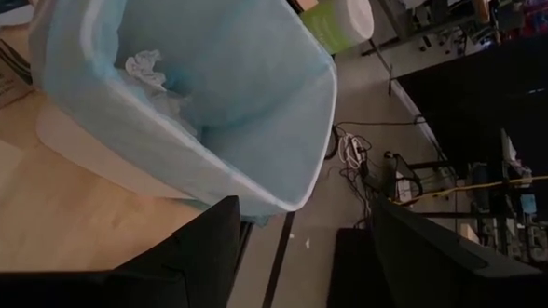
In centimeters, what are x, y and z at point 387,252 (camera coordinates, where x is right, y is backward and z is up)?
(3.4, -8.9, -2.9)

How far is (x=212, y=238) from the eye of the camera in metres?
0.074

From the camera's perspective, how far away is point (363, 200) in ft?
5.877

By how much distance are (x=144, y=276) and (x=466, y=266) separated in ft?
0.193

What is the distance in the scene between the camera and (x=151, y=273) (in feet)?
0.185

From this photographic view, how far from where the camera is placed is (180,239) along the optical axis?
2.80 inches

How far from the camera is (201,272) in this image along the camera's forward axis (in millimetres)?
66

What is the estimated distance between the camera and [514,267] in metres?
0.058

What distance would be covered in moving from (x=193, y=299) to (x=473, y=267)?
2.21 inches

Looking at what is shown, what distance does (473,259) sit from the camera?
61 millimetres

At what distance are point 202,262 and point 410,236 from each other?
0.052 m

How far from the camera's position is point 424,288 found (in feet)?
0.235

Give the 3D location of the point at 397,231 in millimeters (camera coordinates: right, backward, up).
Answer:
(34, -83, -21)

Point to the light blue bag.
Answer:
[206,98]

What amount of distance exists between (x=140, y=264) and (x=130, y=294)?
0.070ft
